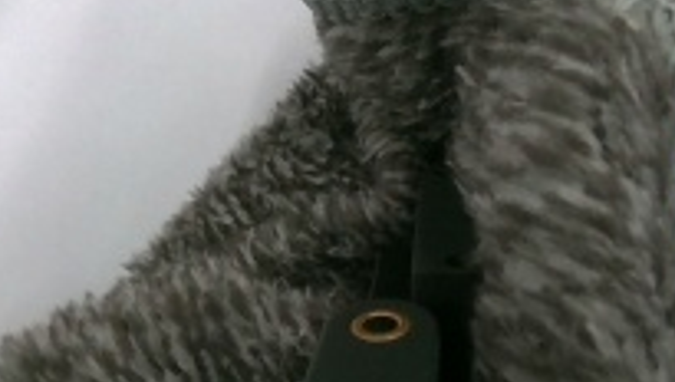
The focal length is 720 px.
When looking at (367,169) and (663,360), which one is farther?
(367,169)

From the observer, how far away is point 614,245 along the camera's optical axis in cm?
7.1

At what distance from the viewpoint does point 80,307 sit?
0.118 metres

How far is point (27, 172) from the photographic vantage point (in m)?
0.146

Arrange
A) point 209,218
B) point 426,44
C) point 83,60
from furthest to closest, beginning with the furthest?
point 83,60
point 209,218
point 426,44

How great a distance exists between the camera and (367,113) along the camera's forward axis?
0.344 feet

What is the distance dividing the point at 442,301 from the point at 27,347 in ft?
0.204

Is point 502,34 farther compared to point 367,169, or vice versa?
point 367,169

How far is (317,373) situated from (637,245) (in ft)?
0.113

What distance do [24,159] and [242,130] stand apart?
40mm

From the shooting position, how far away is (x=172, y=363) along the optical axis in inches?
4.09

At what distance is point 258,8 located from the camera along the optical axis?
0.530 feet

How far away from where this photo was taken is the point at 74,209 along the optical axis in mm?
143

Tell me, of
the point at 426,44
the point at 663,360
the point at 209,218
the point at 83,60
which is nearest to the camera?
the point at 663,360

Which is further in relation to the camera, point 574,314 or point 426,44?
point 426,44

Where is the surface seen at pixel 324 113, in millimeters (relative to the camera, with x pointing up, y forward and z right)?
(13, 121, -2)

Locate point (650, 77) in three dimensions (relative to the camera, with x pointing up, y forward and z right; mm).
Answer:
(13, 75, 35)

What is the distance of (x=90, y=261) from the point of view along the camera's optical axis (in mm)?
139

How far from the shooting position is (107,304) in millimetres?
114

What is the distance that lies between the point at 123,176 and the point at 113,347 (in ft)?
0.156

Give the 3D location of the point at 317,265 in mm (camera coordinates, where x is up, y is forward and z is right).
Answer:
(-11, 110, -2)

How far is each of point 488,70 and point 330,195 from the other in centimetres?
3.8
